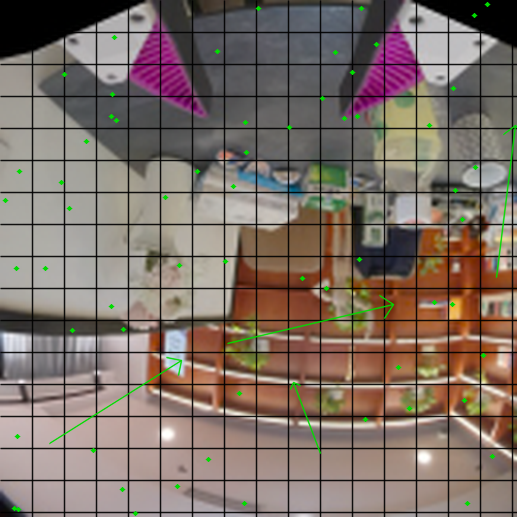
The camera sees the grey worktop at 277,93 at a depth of 1.1ft.
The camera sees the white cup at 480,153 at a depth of 0.9ft.
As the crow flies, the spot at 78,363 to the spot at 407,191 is 10.2ft.
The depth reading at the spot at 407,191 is 0.7ft.
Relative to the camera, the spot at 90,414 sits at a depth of 6.4ft.
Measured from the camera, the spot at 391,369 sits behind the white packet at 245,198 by 5.1ft.
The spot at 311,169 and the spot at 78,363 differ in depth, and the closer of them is the spot at 311,169.
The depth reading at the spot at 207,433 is 7.3ft.
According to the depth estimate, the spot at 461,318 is 7.1ft from the camera.
